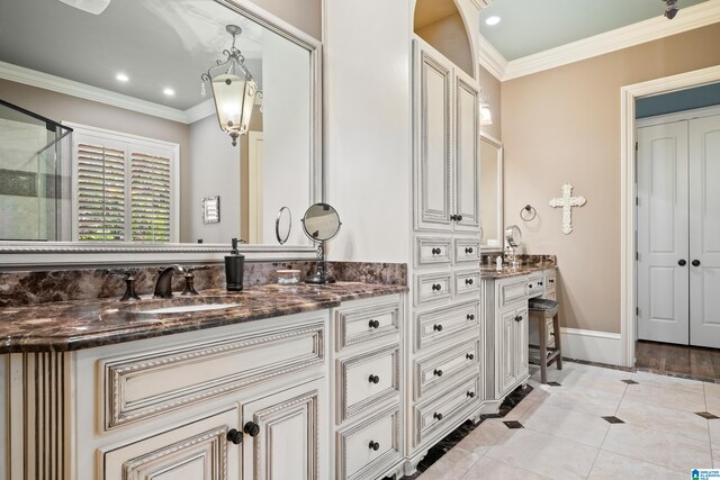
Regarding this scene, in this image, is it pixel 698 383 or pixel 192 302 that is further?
pixel 698 383

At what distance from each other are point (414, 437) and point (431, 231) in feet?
3.31

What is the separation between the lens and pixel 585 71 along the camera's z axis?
12.2 ft

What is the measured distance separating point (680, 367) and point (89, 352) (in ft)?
14.4

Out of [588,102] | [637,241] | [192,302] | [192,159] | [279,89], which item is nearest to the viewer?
[192,302]

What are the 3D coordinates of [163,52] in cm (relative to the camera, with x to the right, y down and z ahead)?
(-84, -80, 171)

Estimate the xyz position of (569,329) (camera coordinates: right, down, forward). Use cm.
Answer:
(198, 85, 381)

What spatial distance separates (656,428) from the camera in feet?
7.72

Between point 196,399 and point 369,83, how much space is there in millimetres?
1665

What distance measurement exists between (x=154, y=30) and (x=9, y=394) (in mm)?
1448

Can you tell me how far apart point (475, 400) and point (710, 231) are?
11.4 ft

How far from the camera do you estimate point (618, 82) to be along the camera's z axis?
357 cm

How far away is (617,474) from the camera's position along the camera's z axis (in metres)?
1.88

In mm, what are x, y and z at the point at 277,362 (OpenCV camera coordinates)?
(-263, 390, 1282)

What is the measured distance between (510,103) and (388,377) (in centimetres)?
342

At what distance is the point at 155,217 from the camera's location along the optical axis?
1660 mm

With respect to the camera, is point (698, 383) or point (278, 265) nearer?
point (278, 265)

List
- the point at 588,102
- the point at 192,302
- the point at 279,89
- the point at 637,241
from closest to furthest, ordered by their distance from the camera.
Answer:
1. the point at 192,302
2. the point at 279,89
3. the point at 588,102
4. the point at 637,241

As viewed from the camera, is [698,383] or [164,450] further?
[698,383]

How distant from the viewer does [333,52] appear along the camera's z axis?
2.23 meters

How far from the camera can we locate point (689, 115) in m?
4.23

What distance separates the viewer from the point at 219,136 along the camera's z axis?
1896mm

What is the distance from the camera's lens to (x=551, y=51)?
382 cm
